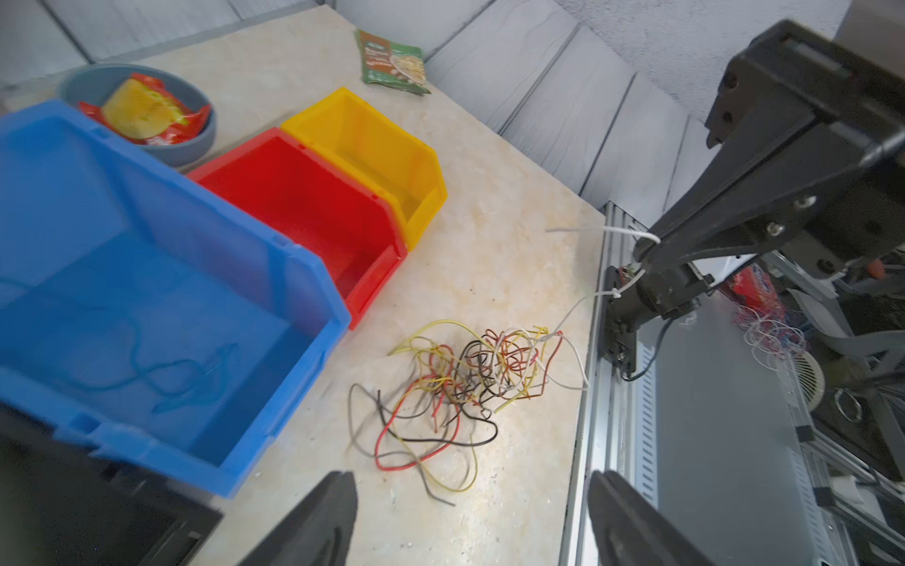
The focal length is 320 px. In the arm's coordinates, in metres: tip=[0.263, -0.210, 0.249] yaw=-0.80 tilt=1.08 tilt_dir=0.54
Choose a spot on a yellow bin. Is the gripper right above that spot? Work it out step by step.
Yellow bin: at (391, 162)
Where the gripper would land: (359, 503)
Error right in the image ≈ -0.026 m, ignoring height (the point only appears right of the landing spot because of the viewpoint)
Error up in the image ≈ 0.374 m
Image right, in the arm's axes = (cos(yaw), sin(yaw)) = (cos(-0.80), sin(-0.80)) = (0.697, -0.717)
Image up, in the arm's axes = (-sin(yaw), cos(yaw)) = (0.717, 0.697)
Move = error right × image right + error up × image up = -0.026 × (0.697, -0.717) + 0.374 × (0.717, 0.697) = (0.250, 0.279) m
Target = tip + move = (0.263, -0.210) + (0.250, 0.279) = (0.513, 0.069) m
Distance to move = √(0.250² + 0.279²) = 0.375 m
Lined up (within 0.02 m)? 0.375 ≥ 0.02, so no
